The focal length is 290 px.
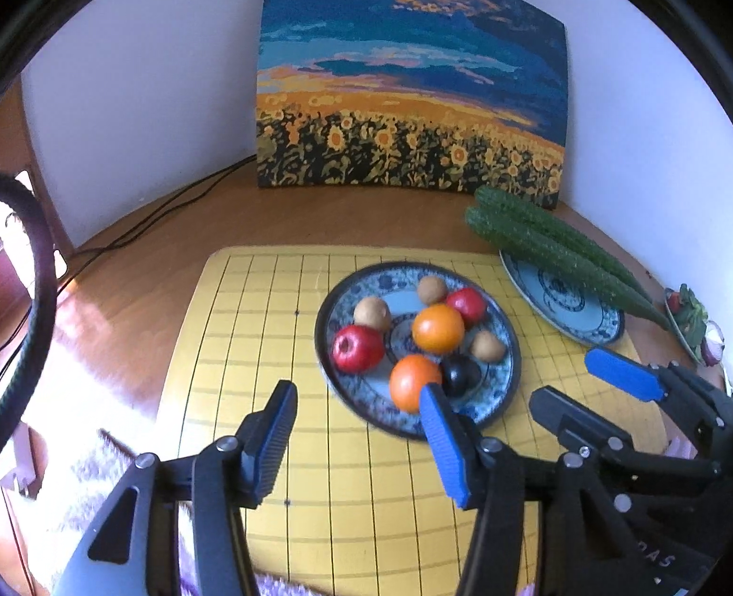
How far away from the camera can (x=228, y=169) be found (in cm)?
36.8

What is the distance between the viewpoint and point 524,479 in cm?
5.7

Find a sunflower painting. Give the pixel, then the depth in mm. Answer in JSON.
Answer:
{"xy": [410, 99], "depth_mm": 316}

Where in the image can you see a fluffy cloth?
[83, 491]

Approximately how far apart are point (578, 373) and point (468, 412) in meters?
0.129

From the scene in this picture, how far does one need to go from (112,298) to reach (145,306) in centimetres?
5.4

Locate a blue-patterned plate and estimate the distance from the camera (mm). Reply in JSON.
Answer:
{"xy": [503, 382], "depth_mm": 179}

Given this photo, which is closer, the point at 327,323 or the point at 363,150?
the point at 327,323

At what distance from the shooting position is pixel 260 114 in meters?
0.297

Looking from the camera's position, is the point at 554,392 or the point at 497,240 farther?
the point at 497,240

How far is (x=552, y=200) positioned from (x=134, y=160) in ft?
2.163

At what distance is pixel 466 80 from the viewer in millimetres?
307

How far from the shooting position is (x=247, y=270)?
0.239m

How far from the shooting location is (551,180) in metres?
0.398

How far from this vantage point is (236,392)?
166mm

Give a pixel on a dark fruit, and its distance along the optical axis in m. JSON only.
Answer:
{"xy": [459, 375], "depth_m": 0.161}

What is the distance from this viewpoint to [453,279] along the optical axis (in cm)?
23.7

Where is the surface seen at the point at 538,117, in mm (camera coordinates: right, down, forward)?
(278, -294, 340)

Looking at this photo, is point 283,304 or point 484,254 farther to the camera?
point 484,254

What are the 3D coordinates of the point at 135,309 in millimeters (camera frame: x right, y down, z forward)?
(-208, 7, 201)

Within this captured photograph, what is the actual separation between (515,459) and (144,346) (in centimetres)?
24.6
